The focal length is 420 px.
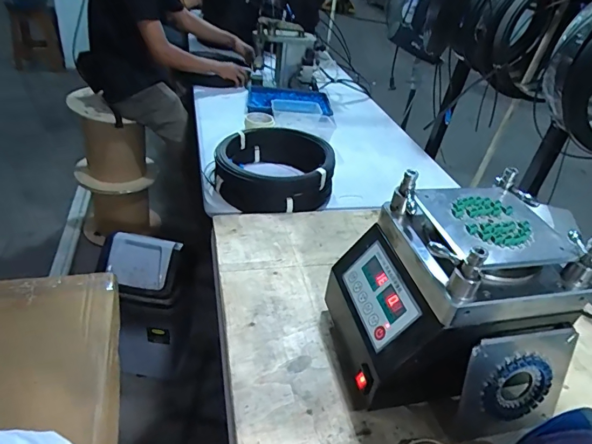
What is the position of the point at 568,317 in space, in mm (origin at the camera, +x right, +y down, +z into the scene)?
(373, 130, 581)

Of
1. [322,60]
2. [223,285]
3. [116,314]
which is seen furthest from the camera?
[322,60]

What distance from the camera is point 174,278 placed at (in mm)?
1268

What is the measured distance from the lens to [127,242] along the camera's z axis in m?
1.266

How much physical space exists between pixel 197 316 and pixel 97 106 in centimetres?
103.2

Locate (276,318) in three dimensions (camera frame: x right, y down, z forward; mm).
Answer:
(-35, 173, 757)

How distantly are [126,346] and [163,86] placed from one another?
107.5cm

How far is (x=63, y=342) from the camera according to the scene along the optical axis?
33.97 inches

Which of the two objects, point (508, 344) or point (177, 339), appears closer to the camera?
point (508, 344)

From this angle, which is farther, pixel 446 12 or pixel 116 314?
pixel 446 12

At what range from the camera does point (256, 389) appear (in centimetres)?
64.1

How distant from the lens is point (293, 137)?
1.216 metres

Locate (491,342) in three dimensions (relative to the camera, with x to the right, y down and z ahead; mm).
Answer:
(254, 157, 551)

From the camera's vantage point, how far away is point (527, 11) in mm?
977

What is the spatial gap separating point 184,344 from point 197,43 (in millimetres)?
1907

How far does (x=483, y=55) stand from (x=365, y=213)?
483 millimetres

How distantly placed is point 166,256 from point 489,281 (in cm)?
96.2

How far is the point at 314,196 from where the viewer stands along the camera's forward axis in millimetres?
1037

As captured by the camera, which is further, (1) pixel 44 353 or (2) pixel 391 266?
(1) pixel 44 353

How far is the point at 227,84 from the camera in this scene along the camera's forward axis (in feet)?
5.962

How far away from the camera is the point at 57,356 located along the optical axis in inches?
33.78

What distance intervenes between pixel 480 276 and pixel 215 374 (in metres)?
1.218

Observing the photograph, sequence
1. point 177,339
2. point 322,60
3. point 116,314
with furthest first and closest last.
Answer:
point 322,60, point 177,339, point 116,314
